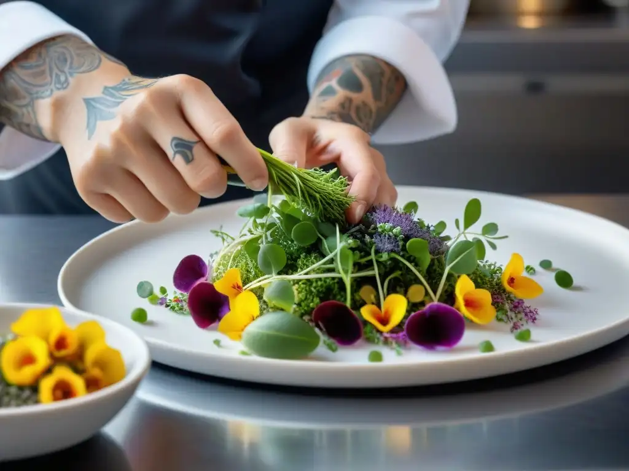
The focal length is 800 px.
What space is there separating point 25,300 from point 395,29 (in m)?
0.69

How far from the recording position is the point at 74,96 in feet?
2.95

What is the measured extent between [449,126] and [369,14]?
230 mm

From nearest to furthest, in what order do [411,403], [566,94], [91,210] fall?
[411,403], [91,210], [566,94]

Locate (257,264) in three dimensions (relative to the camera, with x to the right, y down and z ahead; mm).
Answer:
(-57, 29, 806)

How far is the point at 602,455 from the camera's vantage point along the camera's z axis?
55 cm

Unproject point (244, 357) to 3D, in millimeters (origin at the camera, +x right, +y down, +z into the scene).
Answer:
(-54, 95, 625)

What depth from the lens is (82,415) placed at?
0.49 m

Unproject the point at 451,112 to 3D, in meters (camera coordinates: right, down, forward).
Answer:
(0.23, -0.20, 1.33)

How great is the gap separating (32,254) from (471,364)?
65 cm

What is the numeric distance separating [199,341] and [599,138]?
2034mm

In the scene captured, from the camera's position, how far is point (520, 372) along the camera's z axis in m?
0.67

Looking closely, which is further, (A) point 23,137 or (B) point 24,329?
(A) point 23,137

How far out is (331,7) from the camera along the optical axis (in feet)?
4.72

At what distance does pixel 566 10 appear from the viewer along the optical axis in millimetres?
2496

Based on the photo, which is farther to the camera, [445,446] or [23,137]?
[23,137]

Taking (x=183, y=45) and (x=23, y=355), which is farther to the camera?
(x=183, y=45)

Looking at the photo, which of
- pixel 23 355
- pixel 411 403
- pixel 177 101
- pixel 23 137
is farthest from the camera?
pixel 23 137

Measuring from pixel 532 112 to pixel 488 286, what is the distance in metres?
1.72

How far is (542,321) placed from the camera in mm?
752

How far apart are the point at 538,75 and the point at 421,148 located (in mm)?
404

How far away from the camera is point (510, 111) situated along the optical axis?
7.88 ft

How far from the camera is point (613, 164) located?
249 cm
